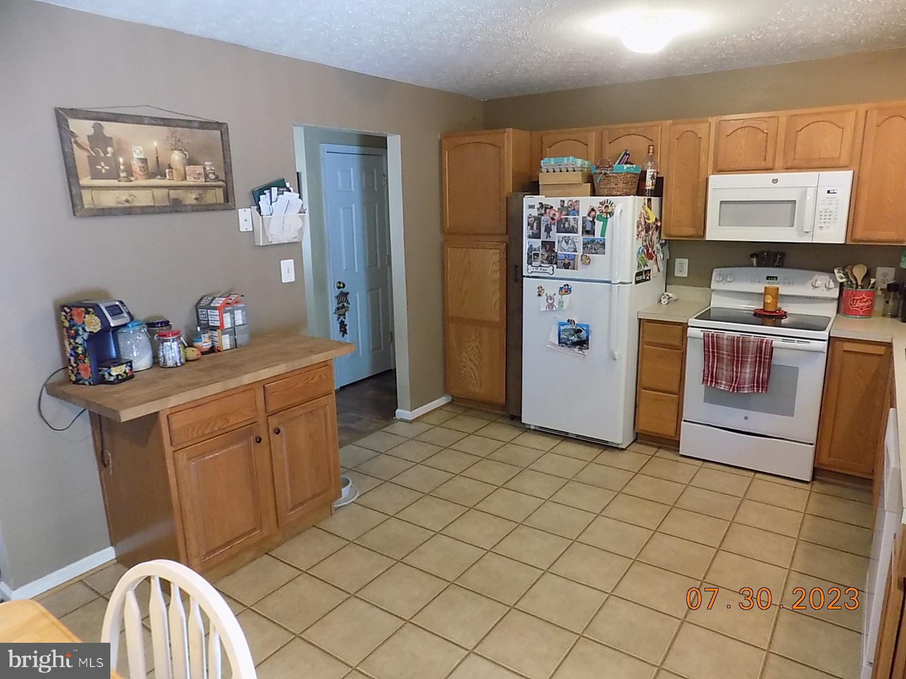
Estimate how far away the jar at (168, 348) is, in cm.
283.9
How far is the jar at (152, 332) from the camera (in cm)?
287.8
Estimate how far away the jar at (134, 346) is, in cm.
280.6
